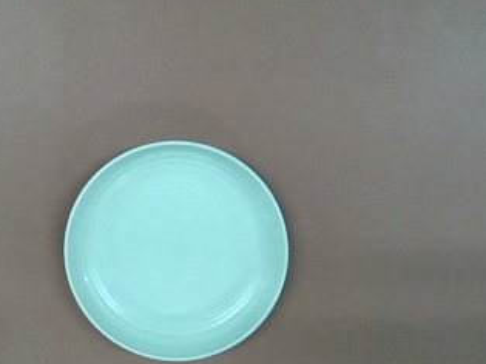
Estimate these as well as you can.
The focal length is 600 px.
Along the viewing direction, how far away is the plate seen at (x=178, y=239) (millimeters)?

Somewhere near 544 millimeters.

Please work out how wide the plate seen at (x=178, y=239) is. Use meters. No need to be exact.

Somewhere near 0.20 meters.

